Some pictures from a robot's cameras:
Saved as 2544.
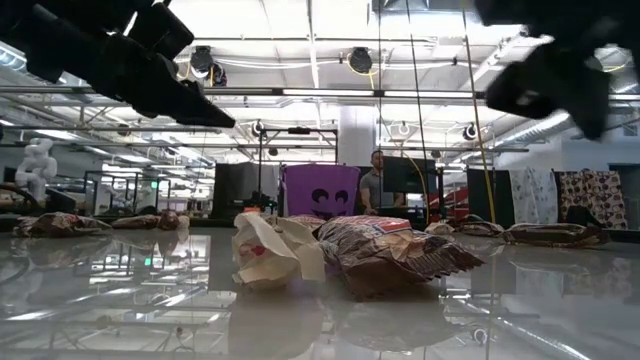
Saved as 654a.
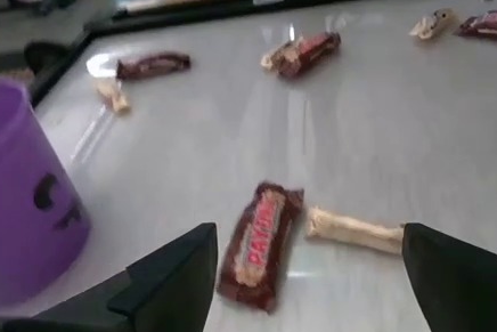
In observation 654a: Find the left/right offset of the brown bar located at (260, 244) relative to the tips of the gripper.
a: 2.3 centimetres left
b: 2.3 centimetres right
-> a: 2.3 centimetres left
